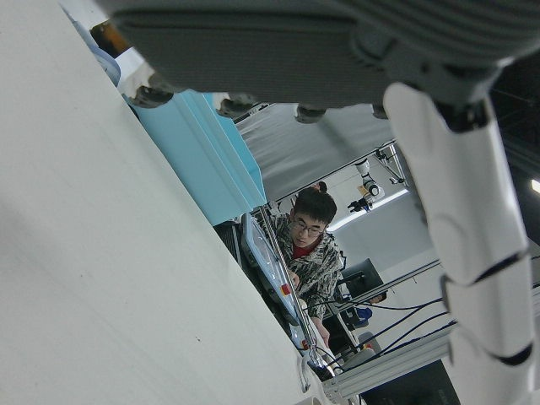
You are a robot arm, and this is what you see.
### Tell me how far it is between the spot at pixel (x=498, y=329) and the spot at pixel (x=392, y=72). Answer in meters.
roughly 0.060 meters

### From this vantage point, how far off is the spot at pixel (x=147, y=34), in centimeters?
roughly 7.9 centimeters

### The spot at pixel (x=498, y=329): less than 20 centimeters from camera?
yes

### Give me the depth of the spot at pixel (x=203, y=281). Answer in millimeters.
roughly 609 millimeters

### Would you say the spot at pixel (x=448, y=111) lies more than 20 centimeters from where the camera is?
no

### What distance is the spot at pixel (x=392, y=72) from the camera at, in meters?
roughly 0.077 meters

